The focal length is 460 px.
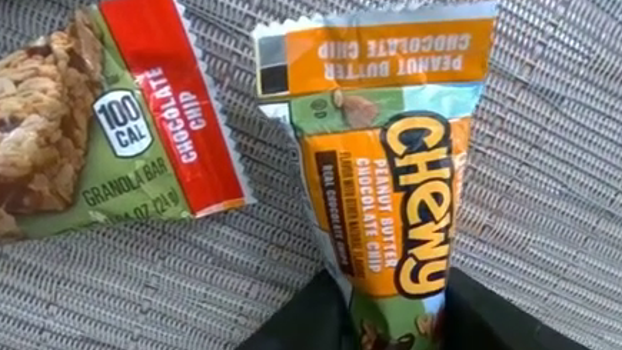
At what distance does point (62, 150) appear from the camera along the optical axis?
0.08 metres

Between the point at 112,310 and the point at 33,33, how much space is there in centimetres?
6.5

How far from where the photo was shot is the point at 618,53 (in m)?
0.10

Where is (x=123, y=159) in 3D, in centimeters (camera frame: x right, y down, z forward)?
(-3.4, -0.3, 8.7)

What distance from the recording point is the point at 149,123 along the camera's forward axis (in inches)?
3.49

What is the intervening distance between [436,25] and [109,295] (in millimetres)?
96

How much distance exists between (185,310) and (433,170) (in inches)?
2.88

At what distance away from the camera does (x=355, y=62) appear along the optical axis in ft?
0.25

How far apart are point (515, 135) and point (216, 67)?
0.07 meters

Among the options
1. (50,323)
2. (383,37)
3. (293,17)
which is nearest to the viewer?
(383,37)

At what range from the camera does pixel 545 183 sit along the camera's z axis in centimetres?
10.4

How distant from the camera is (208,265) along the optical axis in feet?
0.37

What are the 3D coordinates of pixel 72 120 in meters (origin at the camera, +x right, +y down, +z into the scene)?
(-0.041, -0.009, 0.082)

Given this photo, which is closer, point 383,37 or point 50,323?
point 383,37

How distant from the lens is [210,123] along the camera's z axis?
0.09 metres

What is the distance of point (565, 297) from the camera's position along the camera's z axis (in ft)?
0.37

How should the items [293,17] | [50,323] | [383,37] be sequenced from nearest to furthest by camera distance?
[383,37] → [293,17] → [50,323]

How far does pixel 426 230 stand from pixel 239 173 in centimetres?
4.1

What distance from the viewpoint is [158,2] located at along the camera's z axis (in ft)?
0.28

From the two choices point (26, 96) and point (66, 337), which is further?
point (66, 337)

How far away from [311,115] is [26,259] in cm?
8.1

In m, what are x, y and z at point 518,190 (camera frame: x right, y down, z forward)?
(0.048, 0.004, 0.105)
